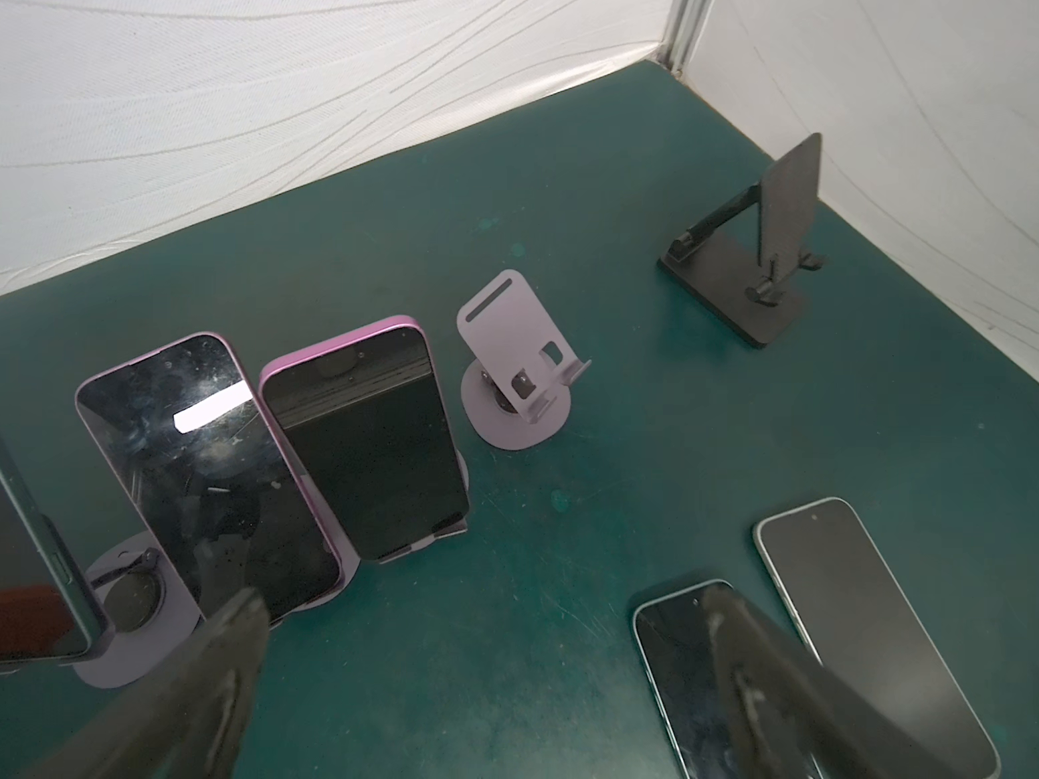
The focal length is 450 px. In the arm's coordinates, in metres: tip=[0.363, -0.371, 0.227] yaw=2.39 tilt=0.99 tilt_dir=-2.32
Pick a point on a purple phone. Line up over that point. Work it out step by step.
Purple phone: pixel (213, 476)
Spot straight below the gripper: (479, 636)
Error right in the picture ≈ -0.134 m
Error up in the picture ≈ 0.067 m
Picture right, in the arm's axes = (cos(yaw), sin(yaw)) = (cos(2.39), sin(2.39)) = (-0.731, 0.683)
Picture up, in the arm's axes = (-sin(yaw), cos(yaw)) = (-0.683, -0.731)
Move = error right × picture right + error up × picture up = -0.134 × (-0.731, 0.683) + 0.067 × (-0.683, -0.731) = (0.052, -0.140) m
Goal = tip + move = (0.363, -0.371) + (0.052, -0.140) = (0.415, -0.511) m
Length of the move = √(0.052² + (-0.140)²) = 0.149 m
Lined up already (within 0.02 m)? 0.149 ≥ 0.02, so no
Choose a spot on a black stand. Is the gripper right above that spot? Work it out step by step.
Black stand: pixel (788, 197)
Spot straight below the gripper: (479, 636)
Error right in the picture ≈ 0.218 m
Error up in the picture ≈ 0.245 m
Picture right, in the arm's axes = (cos(yaw), sin(yaw)) = (cos(2.39), sin(2.39)) = (-0.731, 0.683)
Picture up, in the arm's axes = (-sin(yaw), cos(yaw)) = (-0.683, -0.731)
Move = error right × picture right + error up × picture up = 0.218 × (-0.731, 0.683) + 0.245 × (-0.683, -0.731) = (-0.327, -0.030) m
Goal = tip + move = (0.363, -0.371) + (-0.327, -0.030) = (0.036, -0.401) m
Length of the move = √((-0.327)² + (-0.030)²) = 0.328 m
Lined up (within 0.02 m)? 0.328 ≥ 0.02, so no
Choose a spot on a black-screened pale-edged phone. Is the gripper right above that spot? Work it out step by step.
Black-screened pale-edged phone: pixel (860, 626)
Spot straight below the gripper: (479, 636)
Error right in the picture ≈ 0.234 m
Error up in the picture ≈ 0.001 m
Picture right, in the arm's axes = (cos(yaw), sin(yaw)) = (cos(2.39), sin(2.39)) = (-0.731, 0.683)
Picture up, in the arm's axes = (-sin(yaw), cos(yaw)) = (-0.683, -0.731)
Move = error right × picture right + error up × picture up = 0.234 × (-0.731, 0.683) + 0.001 × (-0.683, -0.731) = (-0.172, 0.159) m
Goal = tip + move = (0.363, -0.371) + (-0.172, 0.159) = (0.191, -0.212) m
Length of the move = √((-0.172)² + 0.159²) = 0.234 m
Lined up (within 0.02 m)? 0.234 ≥ 0.02, so no
